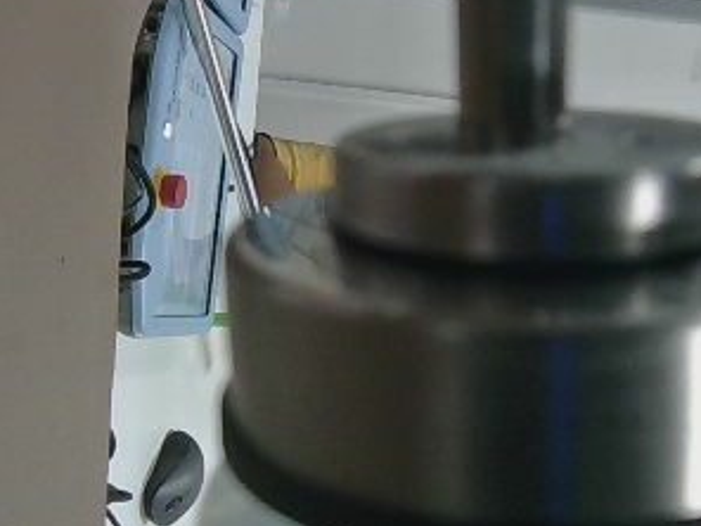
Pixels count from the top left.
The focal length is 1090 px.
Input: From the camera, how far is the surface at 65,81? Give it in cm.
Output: Close to 55.2 cm.
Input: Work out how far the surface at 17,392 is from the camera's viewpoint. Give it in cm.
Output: That's 54.2 cm.
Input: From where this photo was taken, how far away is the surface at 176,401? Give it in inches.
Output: 44.2 in or so.
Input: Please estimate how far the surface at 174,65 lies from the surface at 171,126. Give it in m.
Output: About 0.051 m apart.
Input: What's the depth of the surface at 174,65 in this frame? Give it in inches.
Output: Depth: 36.5 in.
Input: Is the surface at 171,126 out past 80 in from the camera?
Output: Nope
